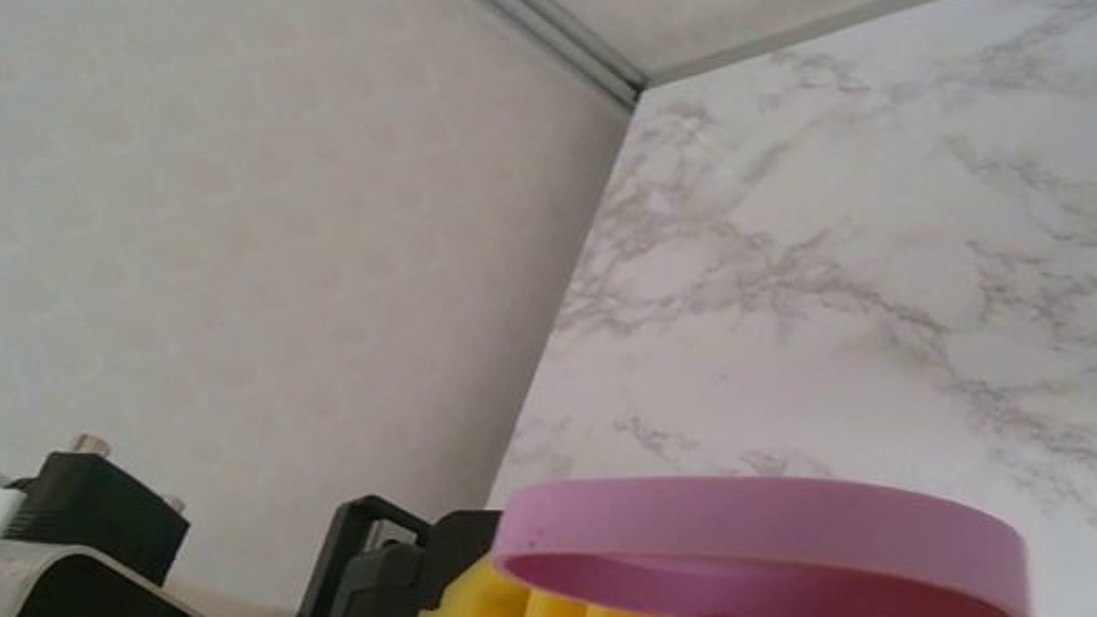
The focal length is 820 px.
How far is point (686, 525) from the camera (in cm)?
7.6
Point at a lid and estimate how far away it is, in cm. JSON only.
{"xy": [831, 559], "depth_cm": 6.9}
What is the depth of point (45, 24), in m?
0.56
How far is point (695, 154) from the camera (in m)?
0.70
